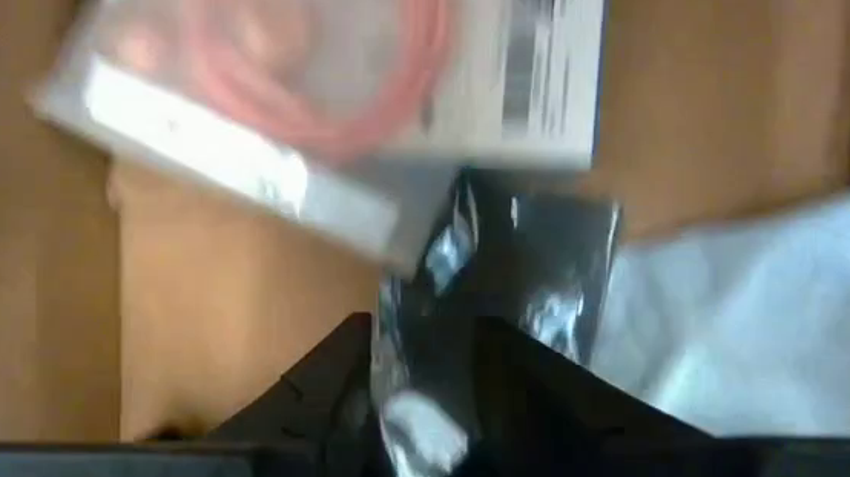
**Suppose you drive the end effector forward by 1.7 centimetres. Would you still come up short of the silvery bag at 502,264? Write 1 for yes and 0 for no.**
1

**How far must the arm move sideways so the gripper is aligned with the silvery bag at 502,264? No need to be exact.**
1 inch right

